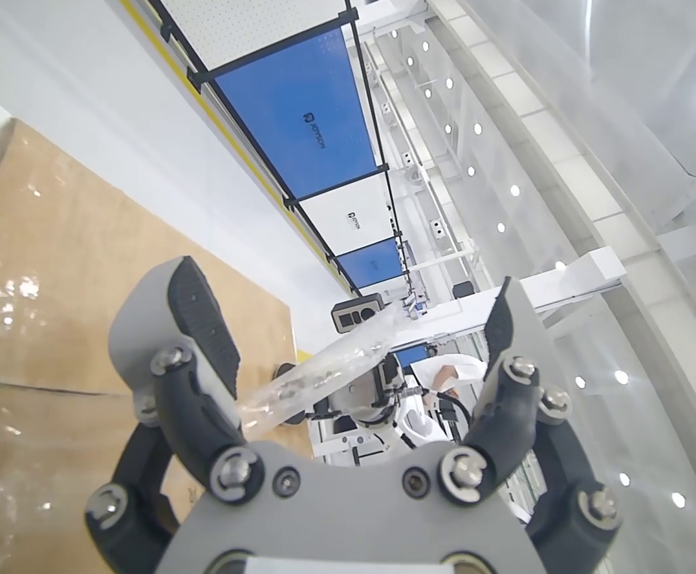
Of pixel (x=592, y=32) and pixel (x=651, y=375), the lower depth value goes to pixel (x=592, y=32).
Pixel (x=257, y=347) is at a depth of 0.31 m.
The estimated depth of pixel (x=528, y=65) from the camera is 5.12 m.
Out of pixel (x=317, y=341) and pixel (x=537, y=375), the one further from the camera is pixel (x=317, y=341).
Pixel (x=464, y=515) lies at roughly 0.06 m from the camera.
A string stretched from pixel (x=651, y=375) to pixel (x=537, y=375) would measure 6.97 m.
